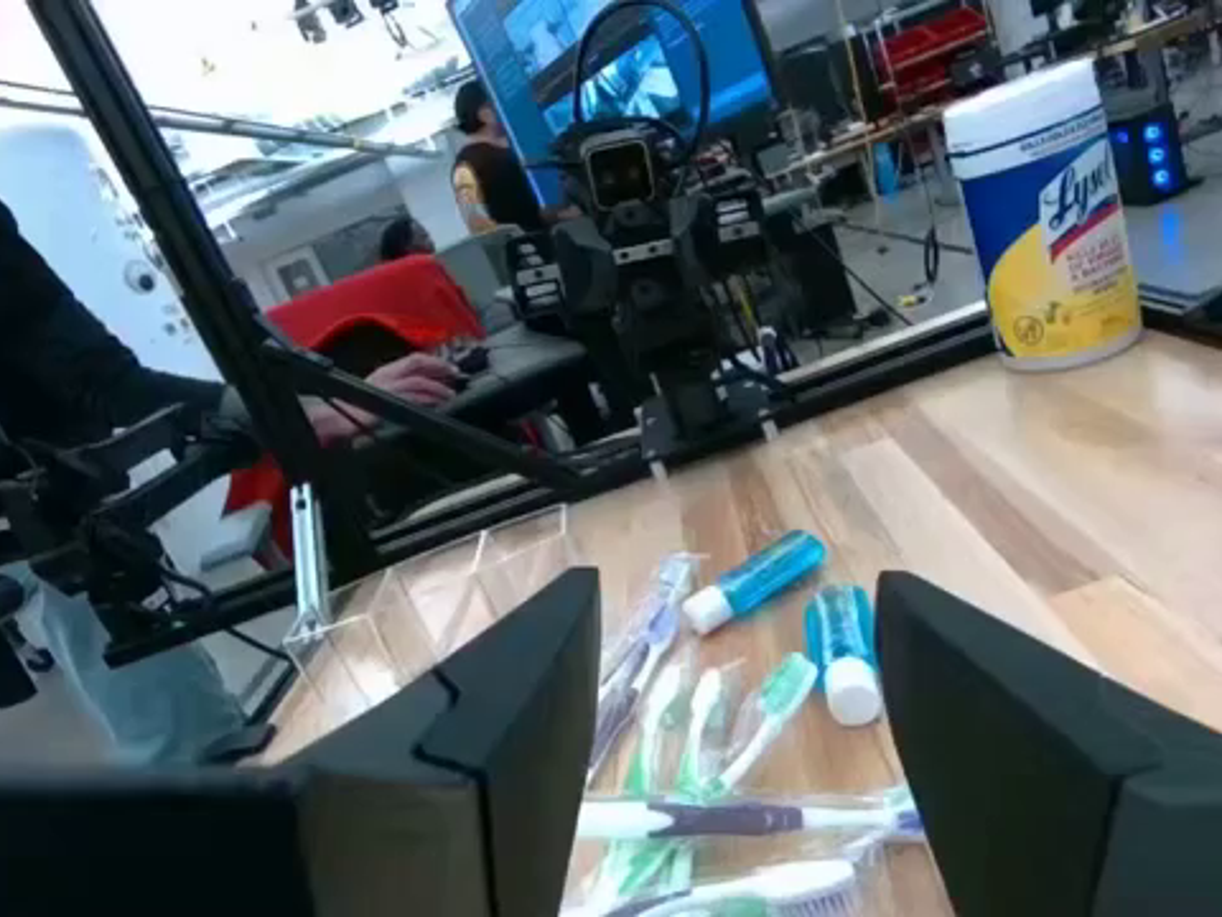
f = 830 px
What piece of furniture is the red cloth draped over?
A chair.
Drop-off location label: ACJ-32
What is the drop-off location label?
The drop-off location label is ACJ-32.
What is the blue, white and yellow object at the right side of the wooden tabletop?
It is a Lysol wipes container.
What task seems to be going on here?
A robot gripper seems to be picking up or sorting wrapped toothbrushes and small blue tubes on a table.
wondering how long the canister located at (1055, 217) is
Tell me briefly.
Probably 21.7 centimeters.
